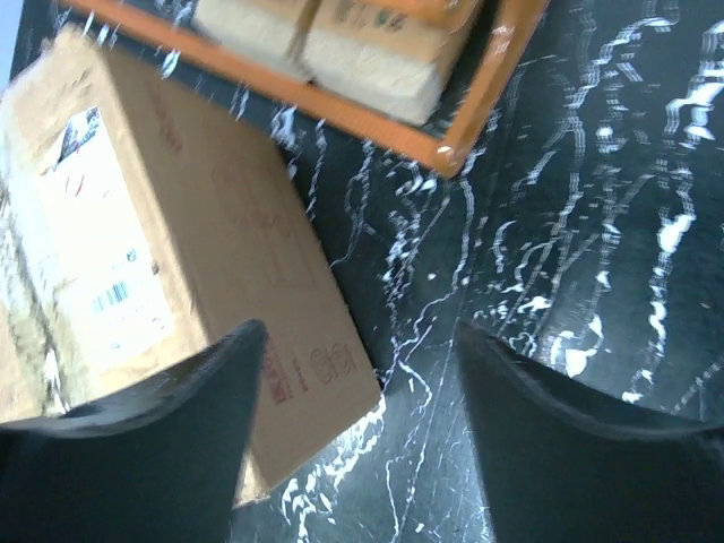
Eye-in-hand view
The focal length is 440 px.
the box located at (156,231) L/R ... Left
the label located at (111,299) left-right relation to gripper ... Left
